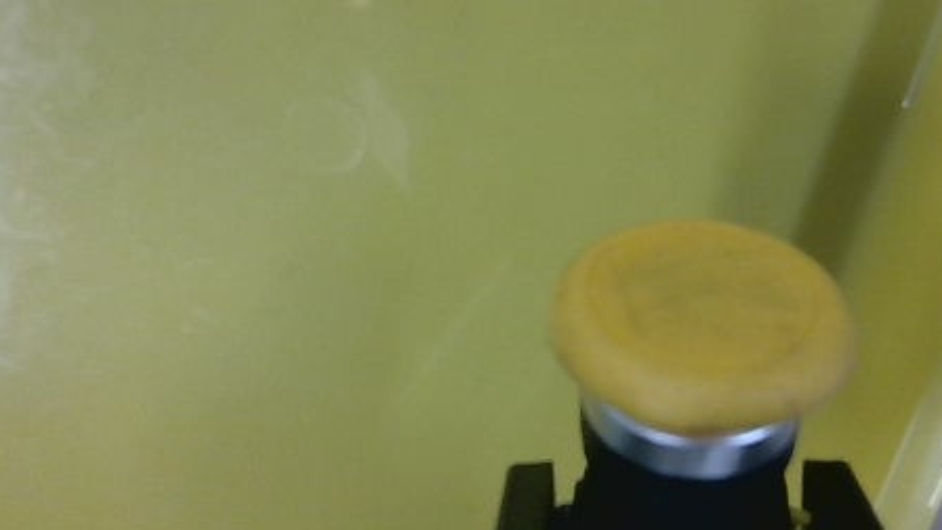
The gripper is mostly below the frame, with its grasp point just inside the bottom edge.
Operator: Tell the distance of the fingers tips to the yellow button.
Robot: 2.0 in
